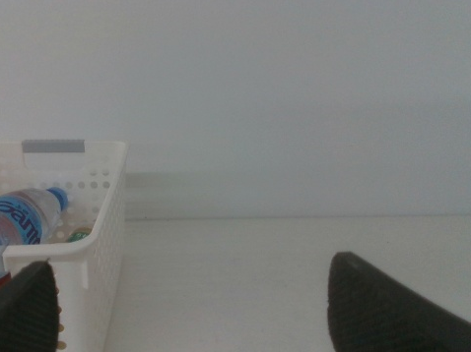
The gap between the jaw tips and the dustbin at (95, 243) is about 196mm.
